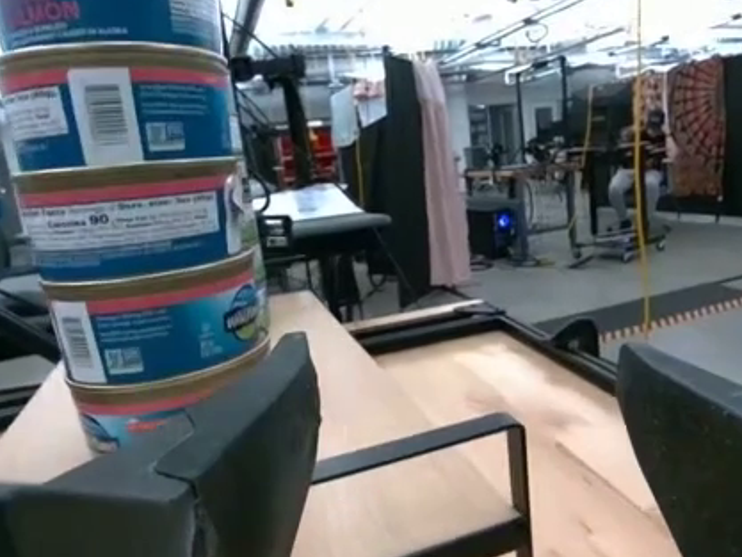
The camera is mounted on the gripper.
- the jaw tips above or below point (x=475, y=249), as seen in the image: below
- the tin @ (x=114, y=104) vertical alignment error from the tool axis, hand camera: up 0.038 m
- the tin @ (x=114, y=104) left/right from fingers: left 0.118 m
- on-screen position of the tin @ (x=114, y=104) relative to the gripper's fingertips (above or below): above
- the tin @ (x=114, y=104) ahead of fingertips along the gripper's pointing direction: 0.111 m
